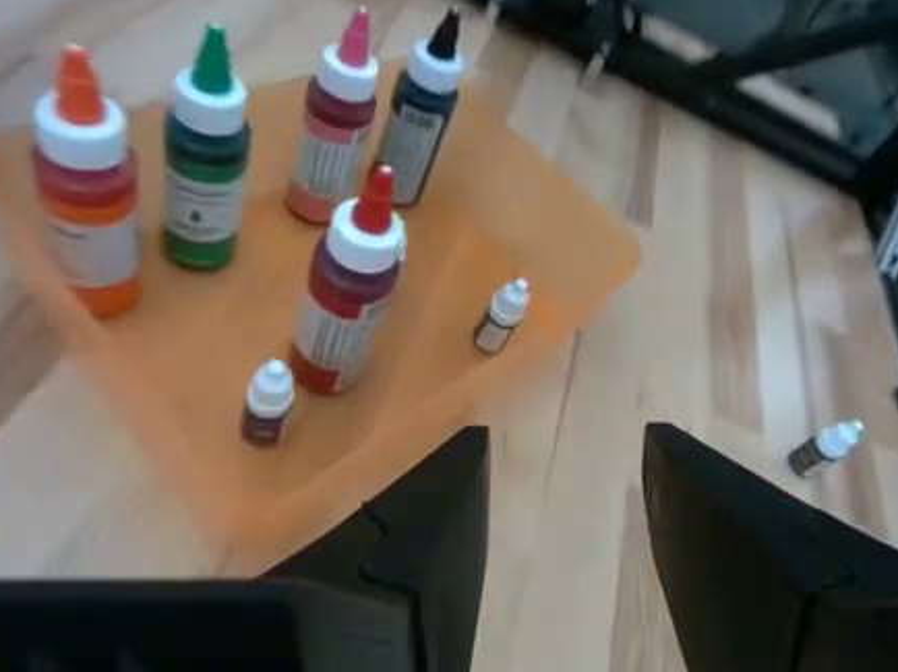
I'm trying to aim at the small dark bottle at (427, 94) — tell me the sideways and up/down shift. No need to be exact. Write numbers in words. -> Left: six centimetres, up: six centimetres
I need the distance from the fingertips to the tiny white-capped bottle at (503, 313). No need to be exact. Write numbers in words. -> Twenty-four centimetres
How far apart are the jaw tips and the orange tray at (503, 222)? No need to be exact. Write numbers in words. -> Thirty-three centimetres
